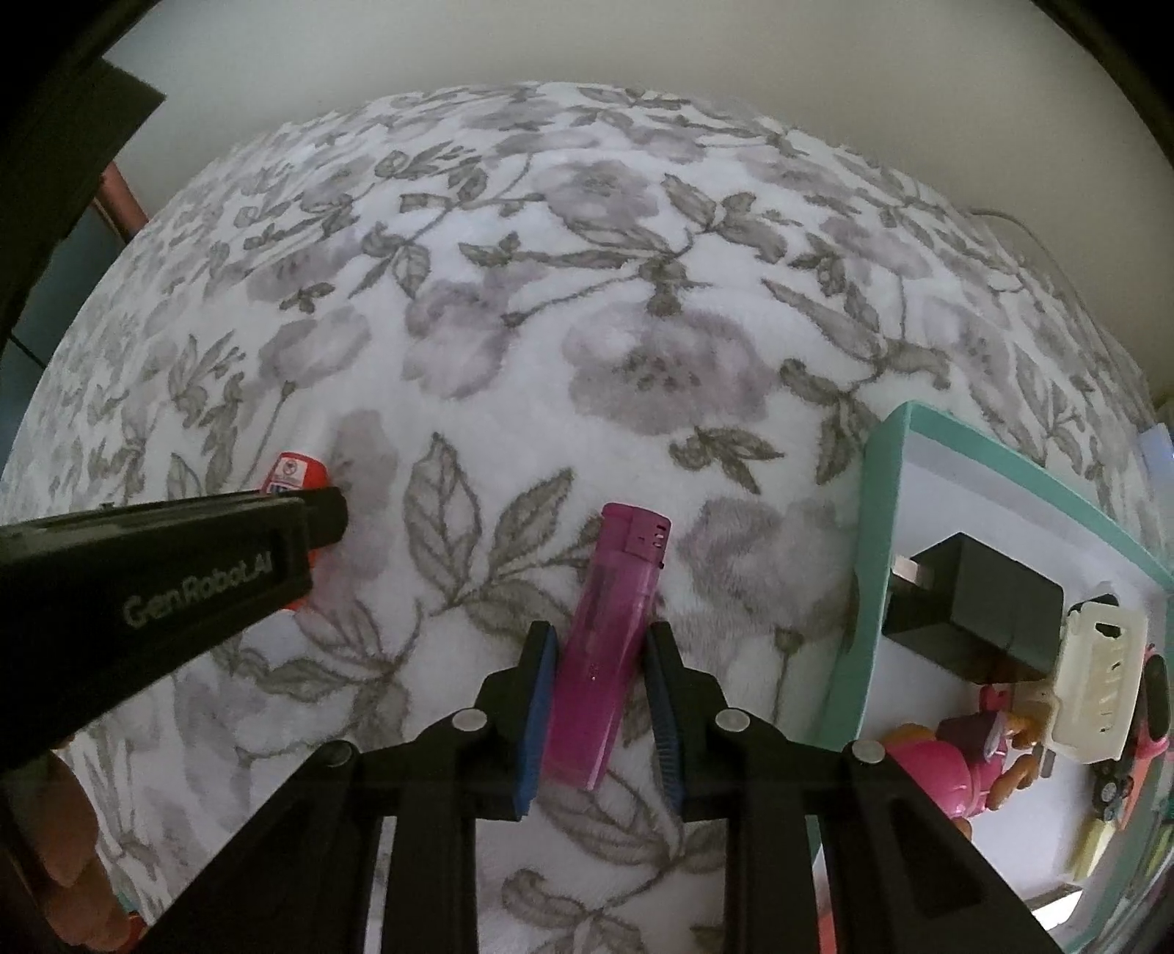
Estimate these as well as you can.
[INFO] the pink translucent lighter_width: 0.7 inches.
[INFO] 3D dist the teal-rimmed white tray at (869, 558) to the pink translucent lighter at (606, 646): 3.1 inches.
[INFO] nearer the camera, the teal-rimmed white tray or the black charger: The black charger.
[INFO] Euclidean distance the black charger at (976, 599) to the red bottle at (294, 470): 8.2 inches.
